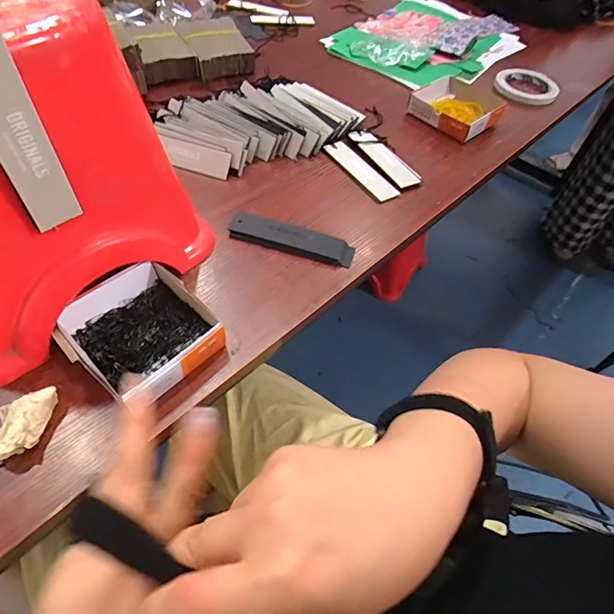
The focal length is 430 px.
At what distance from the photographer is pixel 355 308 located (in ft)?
4.542

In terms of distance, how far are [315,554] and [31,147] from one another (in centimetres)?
28.1

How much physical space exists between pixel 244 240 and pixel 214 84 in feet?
1.202

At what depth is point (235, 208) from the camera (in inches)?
20.35

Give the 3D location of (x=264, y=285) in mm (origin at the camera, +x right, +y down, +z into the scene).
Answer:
(-43, -22, 436)

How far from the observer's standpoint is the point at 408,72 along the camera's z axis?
2.480 ft

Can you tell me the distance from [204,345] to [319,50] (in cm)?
67.6

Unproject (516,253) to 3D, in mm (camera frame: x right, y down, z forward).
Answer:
(784, -202, 1606)

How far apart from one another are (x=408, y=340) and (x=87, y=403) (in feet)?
3.988

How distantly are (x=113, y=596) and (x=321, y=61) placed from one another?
0.803m

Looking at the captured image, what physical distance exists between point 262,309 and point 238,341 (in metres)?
0.046

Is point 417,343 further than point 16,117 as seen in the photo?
Yes

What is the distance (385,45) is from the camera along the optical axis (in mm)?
759

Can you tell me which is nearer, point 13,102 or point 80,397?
point 13,102

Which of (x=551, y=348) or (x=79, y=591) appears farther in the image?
(x=551, y=348)

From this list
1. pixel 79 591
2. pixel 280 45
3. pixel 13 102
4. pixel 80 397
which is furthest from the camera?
pixel 280 45

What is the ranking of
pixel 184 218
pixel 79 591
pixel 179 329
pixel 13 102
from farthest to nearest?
pixel 184 218 → pixel 179 329 → pixel 13 102 → pixel 79 591

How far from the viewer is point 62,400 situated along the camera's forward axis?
0.342 meters

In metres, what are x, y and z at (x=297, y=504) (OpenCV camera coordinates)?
(-0.004, 0.072, 0.160)

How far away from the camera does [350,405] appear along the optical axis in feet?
4.927

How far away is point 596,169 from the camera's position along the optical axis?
132.2 centimetres

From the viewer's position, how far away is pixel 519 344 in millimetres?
1474

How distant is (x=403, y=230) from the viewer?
501 millimetres
